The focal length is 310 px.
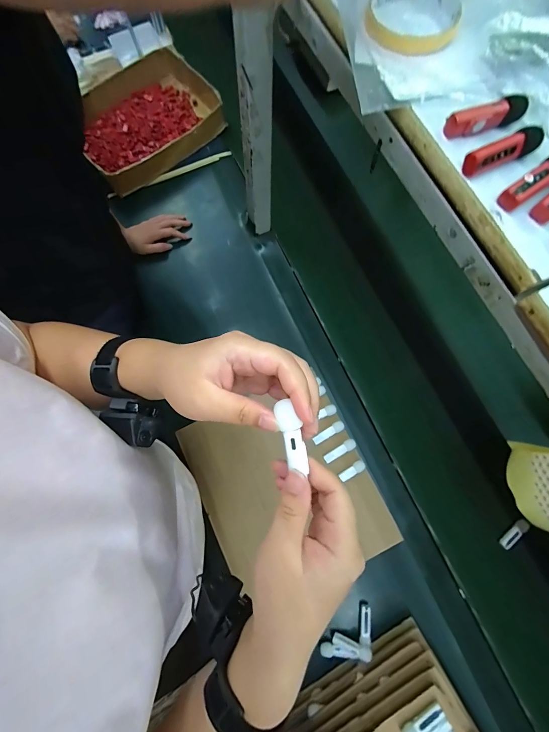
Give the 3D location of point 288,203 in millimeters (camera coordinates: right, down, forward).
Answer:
(38, -449, 845)

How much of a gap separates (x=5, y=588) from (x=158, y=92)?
1.092m

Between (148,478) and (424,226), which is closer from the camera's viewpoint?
(148,478)

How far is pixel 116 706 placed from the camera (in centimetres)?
18.7

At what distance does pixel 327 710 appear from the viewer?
482 millimetres

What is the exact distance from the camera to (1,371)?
0.197 metres

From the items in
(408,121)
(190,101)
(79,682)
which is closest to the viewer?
(79,682)

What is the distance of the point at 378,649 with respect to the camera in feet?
1.722

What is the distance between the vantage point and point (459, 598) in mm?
572

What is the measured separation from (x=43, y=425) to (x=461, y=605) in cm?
74.6

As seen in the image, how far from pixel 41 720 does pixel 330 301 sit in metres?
1.058

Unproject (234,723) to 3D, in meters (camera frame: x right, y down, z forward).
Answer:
(-0.026, 0.237, 0.202)

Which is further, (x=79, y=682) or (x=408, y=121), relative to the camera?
(x=408, y=121)

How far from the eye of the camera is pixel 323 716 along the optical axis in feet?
1.566

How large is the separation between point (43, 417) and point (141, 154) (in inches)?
32.21

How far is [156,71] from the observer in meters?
0.800

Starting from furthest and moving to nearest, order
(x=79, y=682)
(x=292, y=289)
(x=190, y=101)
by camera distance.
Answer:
(x=190, y=101), (x=292, y=289), (x=79, y=682)

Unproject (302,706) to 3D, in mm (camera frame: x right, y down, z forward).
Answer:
(47, 564, 506)

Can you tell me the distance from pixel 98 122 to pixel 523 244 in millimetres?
1024

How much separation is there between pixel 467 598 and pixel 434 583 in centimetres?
6.9

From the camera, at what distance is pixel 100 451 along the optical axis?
0.796 feet

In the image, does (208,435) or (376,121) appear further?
(208,435)

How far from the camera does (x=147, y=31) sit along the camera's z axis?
2.795 ft
